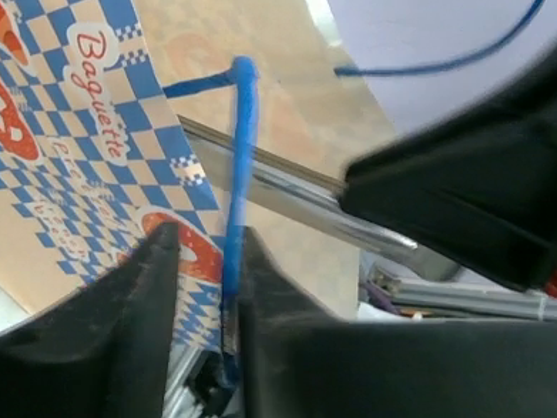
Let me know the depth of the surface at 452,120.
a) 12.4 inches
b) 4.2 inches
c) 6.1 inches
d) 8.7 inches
d) 8.7 inches
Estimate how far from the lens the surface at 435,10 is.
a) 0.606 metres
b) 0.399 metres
a) 0.606 metres
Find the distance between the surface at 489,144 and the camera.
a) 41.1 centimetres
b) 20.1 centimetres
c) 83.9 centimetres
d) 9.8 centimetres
b) 20.1 centimetres
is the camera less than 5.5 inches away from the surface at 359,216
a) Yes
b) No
b) No
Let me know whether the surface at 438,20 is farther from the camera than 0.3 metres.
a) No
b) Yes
b) Yes
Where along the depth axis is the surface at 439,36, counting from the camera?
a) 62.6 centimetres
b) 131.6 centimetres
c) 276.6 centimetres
a) 62.6 centimetres
